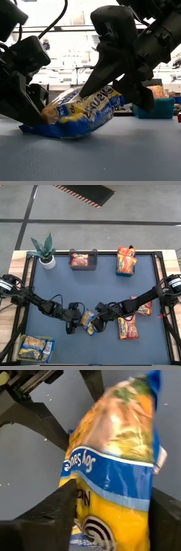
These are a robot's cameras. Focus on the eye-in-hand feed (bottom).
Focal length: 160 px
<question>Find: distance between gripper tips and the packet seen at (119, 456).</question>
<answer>approximately 3.7 centimeters</answer>
